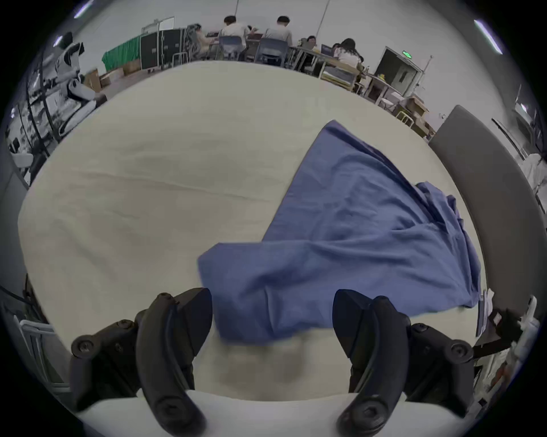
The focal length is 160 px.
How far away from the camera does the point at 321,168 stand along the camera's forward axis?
24.3cm

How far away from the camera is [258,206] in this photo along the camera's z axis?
191 millimetres

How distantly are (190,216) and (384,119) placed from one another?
984 mm

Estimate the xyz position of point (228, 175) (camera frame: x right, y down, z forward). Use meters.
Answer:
(-0.061, -0.058, 0.207)

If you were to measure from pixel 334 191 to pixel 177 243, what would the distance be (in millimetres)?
213

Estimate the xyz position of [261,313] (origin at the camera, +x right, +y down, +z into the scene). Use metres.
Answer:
(-0.011, 0.086, 0.132)

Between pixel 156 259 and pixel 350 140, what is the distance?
1.320 feet

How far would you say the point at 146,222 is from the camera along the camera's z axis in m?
0.151

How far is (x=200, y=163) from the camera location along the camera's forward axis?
0.209 metres

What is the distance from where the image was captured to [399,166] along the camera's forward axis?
35.1 centimetres

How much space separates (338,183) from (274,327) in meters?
0.212

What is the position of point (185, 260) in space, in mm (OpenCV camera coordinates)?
(-87, 41, 143)

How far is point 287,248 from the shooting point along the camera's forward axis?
16.3 centimetres

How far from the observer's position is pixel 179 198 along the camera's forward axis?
175mm

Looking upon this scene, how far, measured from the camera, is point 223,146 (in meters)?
0.235

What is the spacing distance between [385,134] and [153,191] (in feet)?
2.296

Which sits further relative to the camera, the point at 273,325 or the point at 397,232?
the point at 397,232

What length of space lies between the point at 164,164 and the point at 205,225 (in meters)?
0.127

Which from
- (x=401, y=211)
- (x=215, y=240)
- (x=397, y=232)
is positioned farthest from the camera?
(x=401, y=211)

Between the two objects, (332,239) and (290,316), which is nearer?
(290,316)

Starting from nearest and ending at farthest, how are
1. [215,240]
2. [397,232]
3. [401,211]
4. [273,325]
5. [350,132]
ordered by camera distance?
[273,325], [215,240], [397,232], [401,211], [350,132]

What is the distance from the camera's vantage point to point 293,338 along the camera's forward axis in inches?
5.04
